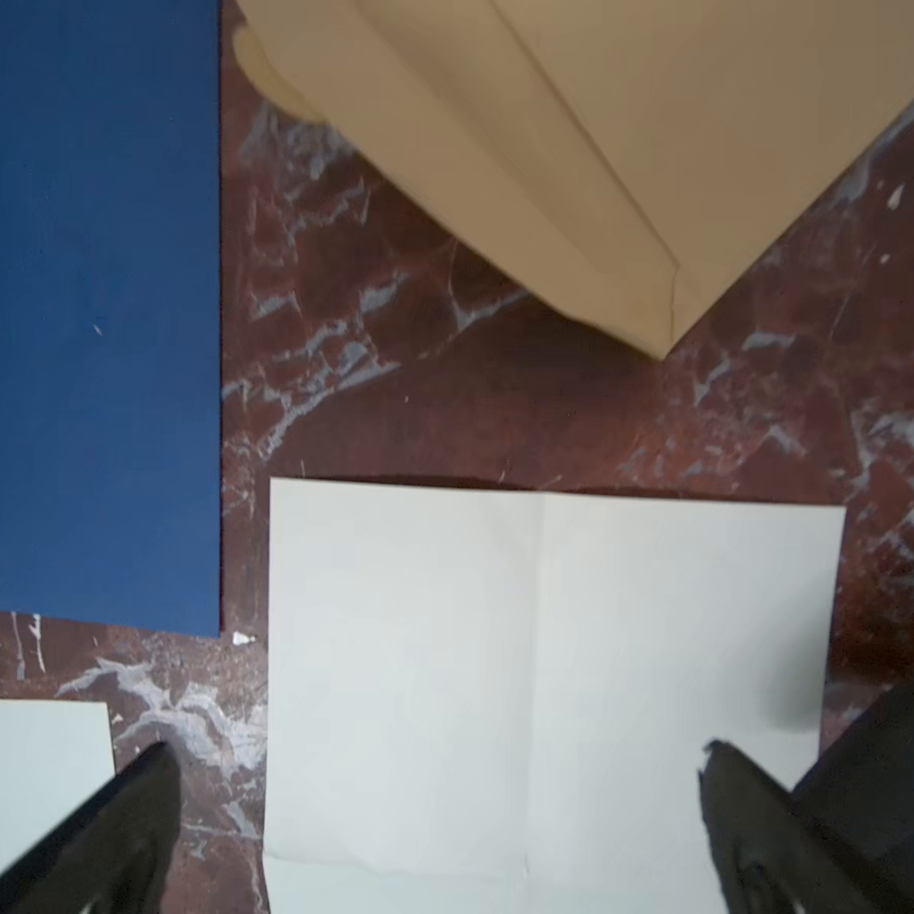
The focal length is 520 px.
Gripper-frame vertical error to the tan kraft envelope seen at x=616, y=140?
0.099 m up
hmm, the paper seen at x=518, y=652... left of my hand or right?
Right
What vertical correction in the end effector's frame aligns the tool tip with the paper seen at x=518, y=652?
0.044 m down
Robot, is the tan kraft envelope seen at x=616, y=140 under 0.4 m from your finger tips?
Yes
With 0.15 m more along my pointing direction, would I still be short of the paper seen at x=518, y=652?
No
